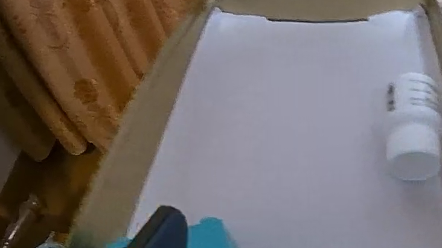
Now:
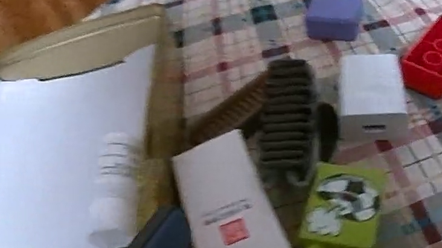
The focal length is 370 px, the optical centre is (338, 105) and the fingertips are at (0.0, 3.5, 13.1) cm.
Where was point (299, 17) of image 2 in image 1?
out of view
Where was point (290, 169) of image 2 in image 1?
out of view
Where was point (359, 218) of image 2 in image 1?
out of view
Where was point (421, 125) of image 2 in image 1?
out of view
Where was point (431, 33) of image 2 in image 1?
out of view
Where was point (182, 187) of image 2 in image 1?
out of view
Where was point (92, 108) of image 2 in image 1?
[344, 54]
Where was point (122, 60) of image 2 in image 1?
[366, 18]
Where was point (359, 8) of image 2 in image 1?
out of view
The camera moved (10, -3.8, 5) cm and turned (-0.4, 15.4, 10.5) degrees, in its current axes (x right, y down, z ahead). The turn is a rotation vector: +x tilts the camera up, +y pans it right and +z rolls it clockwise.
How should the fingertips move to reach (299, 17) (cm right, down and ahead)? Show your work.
Same point in image 1: out of view, so can't triangulate
Estimated depth ≈ 30.3 cm
Right of the camera = (x - centre x) × depth / focal length = (299 - 338) × 30.3 / 370 = -3.2 cm
Down from the camera = (y - centre y) × depth / focal length = (17 - 105) × 30.3 / 370 = -7.2 cm
From the fingertips = (right, down, depth) - fingertips = (-3.2, -7.2, 30.3) - (0.0, 3.5, 13.1) = (-3.2, -10.7, 17.2) cm
Between the fingers? no
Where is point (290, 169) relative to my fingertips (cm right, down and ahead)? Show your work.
Same point in image 1: out of view, so can't triangulate
Estimated depth ≈ 16.2 cm
Right of the camera = (x - centre x) × depth / focal length = (290 - 338) × 16.2 / 370 = -2.1 cm
Down from the camera = (y - centre y) × depth / focal length = (169 - 105) × 16.2 / 370 = 2.8 cm
From the fingertips = (right, down, depth) - fingertips = (-2.1, 2.8, 16.2) - (0.0, 3.5, 13.1) = (-2.1, -0.7, 3.1) cm
Between the fingers? no
